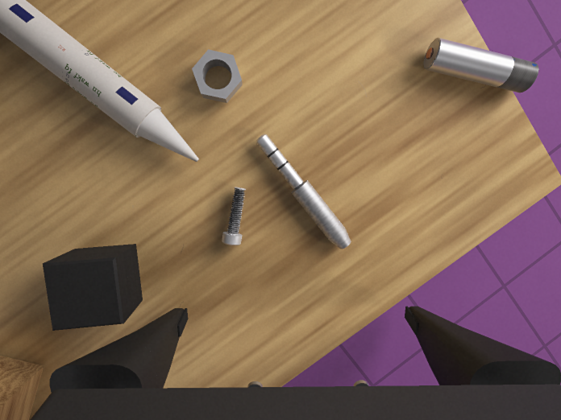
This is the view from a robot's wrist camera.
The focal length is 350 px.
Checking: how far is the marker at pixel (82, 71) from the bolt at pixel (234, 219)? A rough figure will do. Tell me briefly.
About 89 millimeters, straight-line.

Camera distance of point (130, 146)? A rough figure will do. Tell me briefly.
165 millimeters or so.

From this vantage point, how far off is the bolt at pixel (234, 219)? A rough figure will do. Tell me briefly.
The depth is 167 millimeters.

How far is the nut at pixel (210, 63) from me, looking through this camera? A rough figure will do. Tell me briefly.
I'd say 157 millimeters.

